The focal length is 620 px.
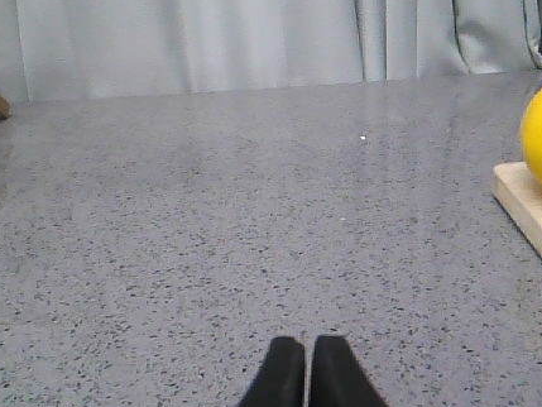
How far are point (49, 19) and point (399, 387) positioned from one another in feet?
1.958

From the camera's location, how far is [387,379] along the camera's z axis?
23.9 centimetres

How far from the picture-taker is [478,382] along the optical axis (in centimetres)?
23.2

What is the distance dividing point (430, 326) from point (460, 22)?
1.654ft

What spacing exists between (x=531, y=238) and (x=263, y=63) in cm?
44.5

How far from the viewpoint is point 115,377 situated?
0.258 metres

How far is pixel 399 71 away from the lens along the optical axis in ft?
2.278

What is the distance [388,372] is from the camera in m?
0.243

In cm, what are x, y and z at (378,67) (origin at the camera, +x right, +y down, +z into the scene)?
(12.2, -15.4, 70.0)

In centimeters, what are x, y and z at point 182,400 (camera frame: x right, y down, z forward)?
(-3.4, 7.5, 24.1)

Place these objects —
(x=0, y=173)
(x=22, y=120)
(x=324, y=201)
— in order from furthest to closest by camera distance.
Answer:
(x=22, y=120), (x=0, y=173), (x=324, y=201)

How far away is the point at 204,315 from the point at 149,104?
42.9 centimetres

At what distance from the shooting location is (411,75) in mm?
693

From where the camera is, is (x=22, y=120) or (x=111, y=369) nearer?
(x=111, y=369)

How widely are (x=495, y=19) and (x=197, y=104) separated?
1.092 feet

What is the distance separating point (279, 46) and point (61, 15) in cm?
23.4

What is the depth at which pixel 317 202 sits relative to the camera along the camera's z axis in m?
0.400

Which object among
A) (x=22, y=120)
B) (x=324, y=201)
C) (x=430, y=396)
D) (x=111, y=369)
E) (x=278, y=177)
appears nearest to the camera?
(x=430, y=396)

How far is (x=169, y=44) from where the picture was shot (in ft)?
2.286

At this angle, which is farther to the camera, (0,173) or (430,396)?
(0,173)

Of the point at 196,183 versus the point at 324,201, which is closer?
the point at 324,201

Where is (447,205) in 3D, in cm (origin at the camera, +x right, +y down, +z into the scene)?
(10.9, 0.1, 37.8)

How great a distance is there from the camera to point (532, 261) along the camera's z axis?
0.307 m
